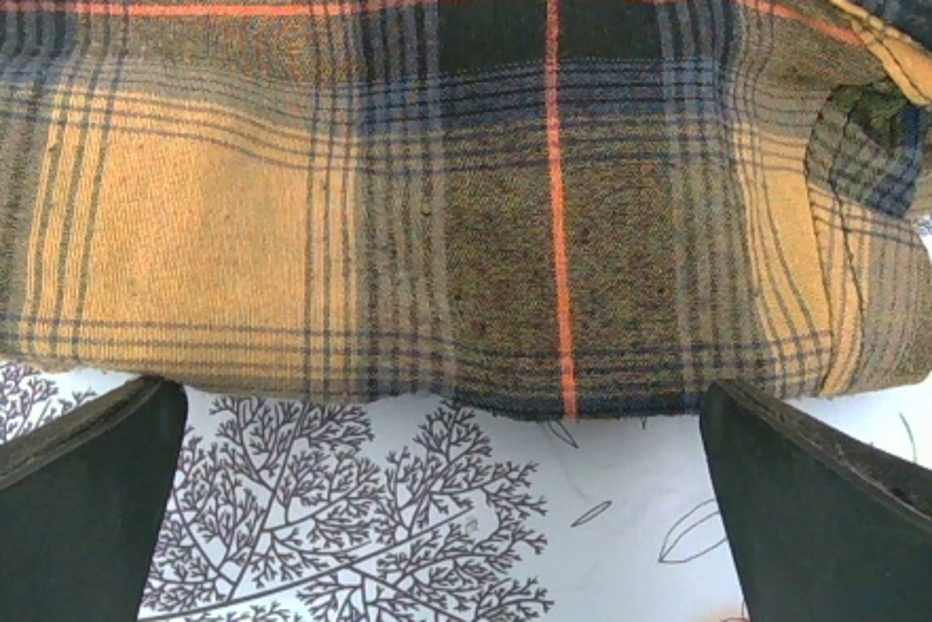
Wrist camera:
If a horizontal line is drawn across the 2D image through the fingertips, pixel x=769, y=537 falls below it.
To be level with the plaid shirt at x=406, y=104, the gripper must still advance 2 inches.
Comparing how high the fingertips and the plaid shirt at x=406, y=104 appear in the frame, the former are lower.
